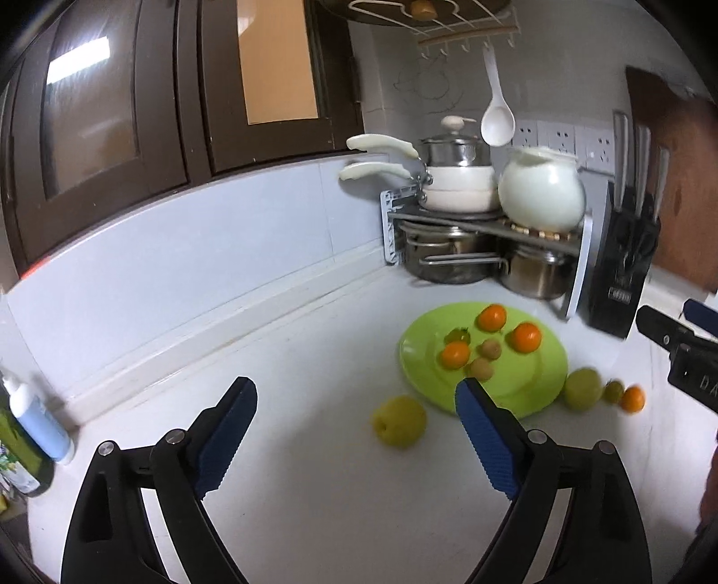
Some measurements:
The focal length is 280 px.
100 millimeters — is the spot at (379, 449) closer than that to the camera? no
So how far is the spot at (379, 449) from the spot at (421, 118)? ~602 millimeters
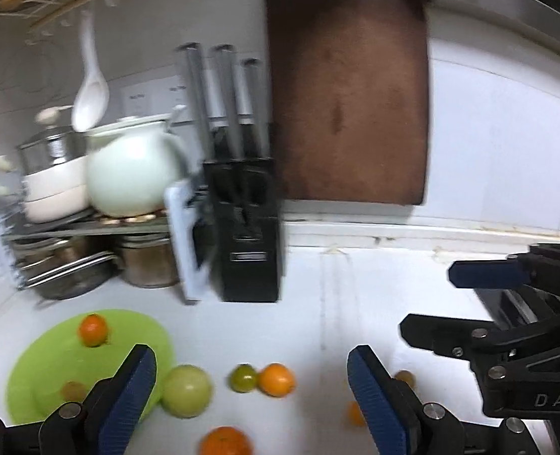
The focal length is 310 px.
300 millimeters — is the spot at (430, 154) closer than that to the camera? no
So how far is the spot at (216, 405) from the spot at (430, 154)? ~513 millimeters
